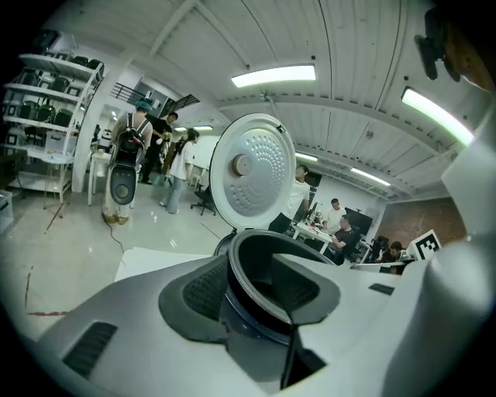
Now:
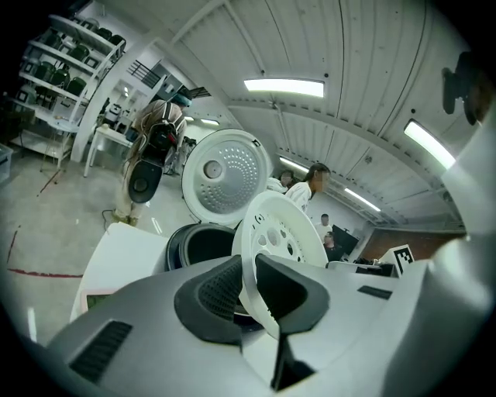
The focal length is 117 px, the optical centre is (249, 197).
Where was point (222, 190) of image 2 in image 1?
[253, 188]
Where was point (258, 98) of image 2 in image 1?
[248, 94]
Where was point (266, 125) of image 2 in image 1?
hidden
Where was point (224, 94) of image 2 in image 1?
[212, 97]
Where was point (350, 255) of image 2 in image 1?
[367, 235]
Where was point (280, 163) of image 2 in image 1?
hidden
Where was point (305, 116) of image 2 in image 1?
[299, 103]
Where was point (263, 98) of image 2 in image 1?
[252, 93]
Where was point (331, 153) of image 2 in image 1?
[331, 135]
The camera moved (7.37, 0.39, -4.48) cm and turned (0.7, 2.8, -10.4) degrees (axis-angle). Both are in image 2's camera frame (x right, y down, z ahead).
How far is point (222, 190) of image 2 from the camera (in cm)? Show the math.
Same point in image 1: (253, 188)
Lens distortion: small
Without the rotation = (253, 188) rotated by (-0.7, -2.8, 10.4) degrees = (249, 190)
Disparity in x = 249 - 222 = 27 px
Pixels from centre = 249 - 249 = 0 px
Depth = (focal length * move right - pixels from centre * move ahead) / disparity = (117 * 7.37 - 0 * (-4.48)) / 27 = (862.29 - 0) / 27 = 862.29 / 27 = 31.9 cm
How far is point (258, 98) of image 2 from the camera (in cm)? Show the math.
Same point in image 1: (248, 94)
Lens distortion: too large to triangulate
Estimated depth: about 212.6 cm
